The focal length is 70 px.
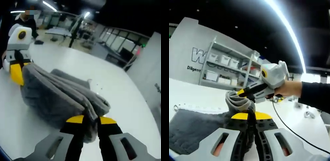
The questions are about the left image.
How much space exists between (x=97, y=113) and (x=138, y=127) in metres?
0.378

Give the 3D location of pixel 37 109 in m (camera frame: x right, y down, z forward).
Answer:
(-0.111, 0.071, 0.147)

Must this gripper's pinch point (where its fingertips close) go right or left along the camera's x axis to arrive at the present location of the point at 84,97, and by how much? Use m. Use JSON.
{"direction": "left", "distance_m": 0.020}

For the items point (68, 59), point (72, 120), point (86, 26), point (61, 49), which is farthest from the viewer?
point (86, 26)

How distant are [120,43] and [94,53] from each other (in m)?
2.540

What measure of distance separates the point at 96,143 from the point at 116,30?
5989 mm

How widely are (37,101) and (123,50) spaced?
13.534ft

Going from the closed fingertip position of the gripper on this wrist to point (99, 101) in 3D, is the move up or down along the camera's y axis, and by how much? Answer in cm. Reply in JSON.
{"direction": "up", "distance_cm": 2.7}

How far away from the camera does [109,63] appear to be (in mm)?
810

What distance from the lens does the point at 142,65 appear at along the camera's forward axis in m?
1.701

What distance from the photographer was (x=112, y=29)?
421.2cm

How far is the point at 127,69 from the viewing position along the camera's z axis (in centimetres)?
229.7

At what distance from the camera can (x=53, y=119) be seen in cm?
13.7

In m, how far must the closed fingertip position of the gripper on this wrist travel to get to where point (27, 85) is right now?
0.157

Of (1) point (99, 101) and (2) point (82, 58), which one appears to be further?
(2) point (82, 58)

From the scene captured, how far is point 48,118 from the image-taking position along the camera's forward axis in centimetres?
14.2

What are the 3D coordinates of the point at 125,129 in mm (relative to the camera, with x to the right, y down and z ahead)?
(196, 218, 213)

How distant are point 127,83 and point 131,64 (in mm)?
2180

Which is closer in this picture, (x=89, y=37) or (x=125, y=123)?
(x=125, y=123)

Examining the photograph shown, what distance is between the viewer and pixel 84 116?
0.097 metres

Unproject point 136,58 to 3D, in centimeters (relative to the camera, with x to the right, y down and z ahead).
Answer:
(194.2, -82.2, 187.2)

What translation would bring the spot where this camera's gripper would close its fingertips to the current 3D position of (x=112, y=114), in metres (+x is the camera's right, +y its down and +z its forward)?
(0.111, 0.087, 0.138)

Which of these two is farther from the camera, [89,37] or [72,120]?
[89,37]

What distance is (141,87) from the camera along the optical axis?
1.734 metres

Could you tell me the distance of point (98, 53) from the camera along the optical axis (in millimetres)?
2386

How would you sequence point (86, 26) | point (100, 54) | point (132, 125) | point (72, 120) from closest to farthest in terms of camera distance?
point (72, 120)
point (132, 125)
point (100, 54)
point (86, 26)

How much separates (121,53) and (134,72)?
1.654 m
